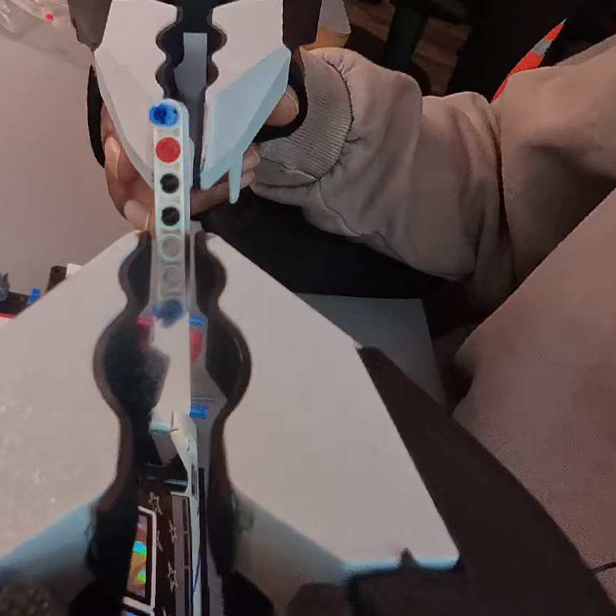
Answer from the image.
**Point (269, 565) closer than point (175, 114)?**
yep

**From where this photo was taken, how far away is point (118, 118)? No need to be exact.**
16 centimetres

**Point (609, 91) vs point (557, 332), which is nearer the lens?**
point (557, 332)

**Depth to point (35, 397), please. No need to be exact.**
8 centimetres

